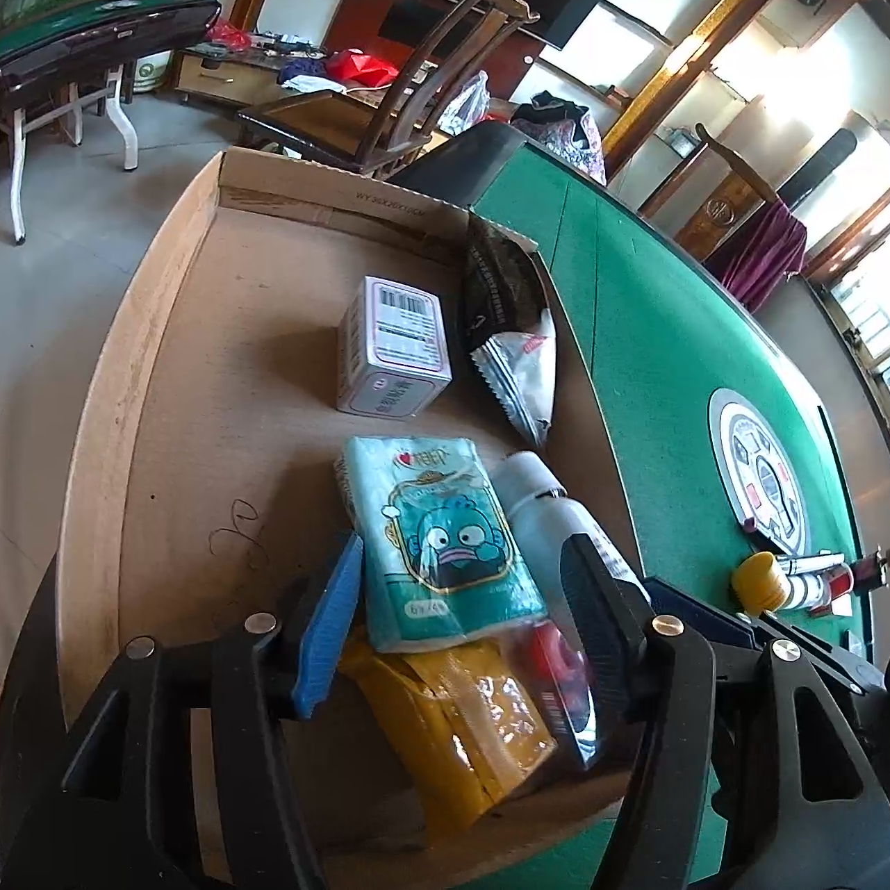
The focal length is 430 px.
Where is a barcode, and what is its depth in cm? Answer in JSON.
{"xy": [390, 299], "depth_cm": 16.5}
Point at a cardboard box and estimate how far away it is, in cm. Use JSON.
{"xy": [201, 496], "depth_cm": 12.9}
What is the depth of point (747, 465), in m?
0.361
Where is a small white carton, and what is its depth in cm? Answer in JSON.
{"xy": [394, 364], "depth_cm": 15.1}
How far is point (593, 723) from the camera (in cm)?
14.9
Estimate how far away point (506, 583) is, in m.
0.129
